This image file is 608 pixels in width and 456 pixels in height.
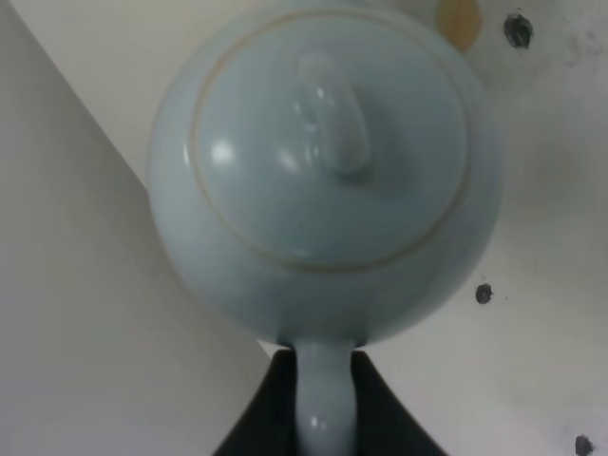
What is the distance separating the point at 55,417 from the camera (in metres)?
0.373

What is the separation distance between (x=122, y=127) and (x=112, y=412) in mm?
189

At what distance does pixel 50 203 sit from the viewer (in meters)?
0.383

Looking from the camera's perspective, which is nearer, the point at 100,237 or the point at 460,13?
the point at 460,13

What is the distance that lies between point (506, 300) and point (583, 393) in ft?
0.167

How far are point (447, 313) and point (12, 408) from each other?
0.889 ft

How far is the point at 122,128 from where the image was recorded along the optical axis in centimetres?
35.5

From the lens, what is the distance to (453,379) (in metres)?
0.293

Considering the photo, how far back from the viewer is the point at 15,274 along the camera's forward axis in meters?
0.366

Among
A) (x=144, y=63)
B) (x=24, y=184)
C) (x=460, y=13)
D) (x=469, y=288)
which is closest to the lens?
(x=460, y=13)

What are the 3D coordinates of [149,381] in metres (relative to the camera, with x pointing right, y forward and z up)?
(-0.107, 0.404, -0.108)

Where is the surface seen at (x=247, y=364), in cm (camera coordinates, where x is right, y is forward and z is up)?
(-4.2, 43.2, -10.3)

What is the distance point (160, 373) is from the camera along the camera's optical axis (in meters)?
0.407

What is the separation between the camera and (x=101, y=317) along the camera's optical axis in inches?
15.42

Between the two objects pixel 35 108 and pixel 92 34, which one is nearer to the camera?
pixel 92 34

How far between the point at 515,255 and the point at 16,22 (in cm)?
32.6

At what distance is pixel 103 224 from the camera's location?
39.6 centimetres

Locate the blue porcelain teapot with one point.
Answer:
(323, 180)
